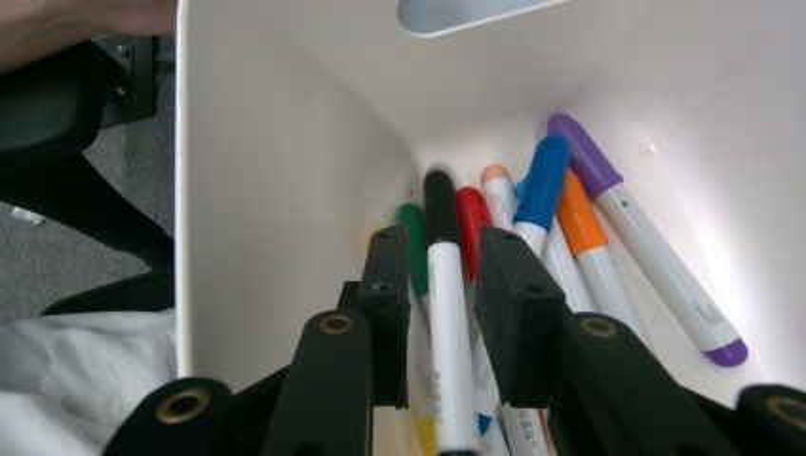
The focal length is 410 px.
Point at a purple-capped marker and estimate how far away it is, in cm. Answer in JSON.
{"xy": [706, 325], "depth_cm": 17.9}
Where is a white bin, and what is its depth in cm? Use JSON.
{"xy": [331, 101], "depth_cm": 15.3}
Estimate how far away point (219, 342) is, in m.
0.064
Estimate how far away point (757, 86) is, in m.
0.157
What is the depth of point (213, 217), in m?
0.082
